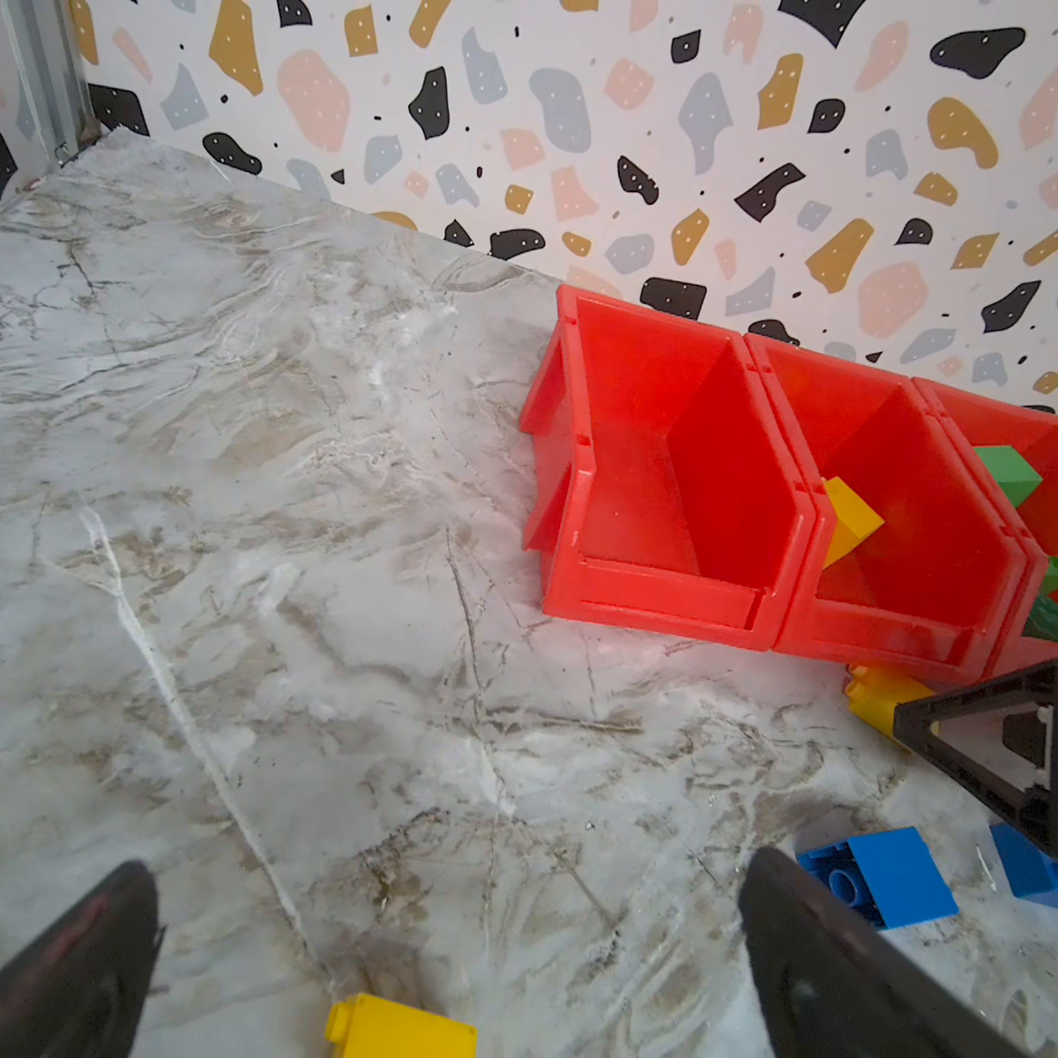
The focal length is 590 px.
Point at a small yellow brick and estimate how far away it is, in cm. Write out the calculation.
Pixel: (398, 1024)
Opposite edges: (326, 1025), (470, 1025)
Size in the image = 470 - 326 = 144 px
Actual size ≈ 4.3 cm
Depth = focal length * actual size / size in the image = 590 * 4.3 / 144 = 17.6 cm
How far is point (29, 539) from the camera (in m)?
0.27
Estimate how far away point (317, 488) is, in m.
0.32
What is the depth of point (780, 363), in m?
0.37
